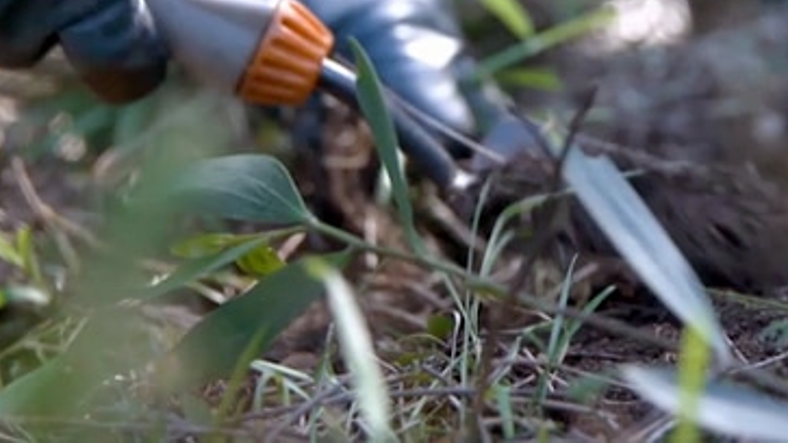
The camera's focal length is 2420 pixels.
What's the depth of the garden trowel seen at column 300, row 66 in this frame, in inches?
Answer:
About 32.0 in.
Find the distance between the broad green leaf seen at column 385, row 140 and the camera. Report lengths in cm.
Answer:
Depth: 73.6 cm.
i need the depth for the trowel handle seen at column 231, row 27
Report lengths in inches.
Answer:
Maybe 31.7 in.
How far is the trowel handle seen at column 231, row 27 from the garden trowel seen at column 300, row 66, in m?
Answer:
Roughly 0.027 m.
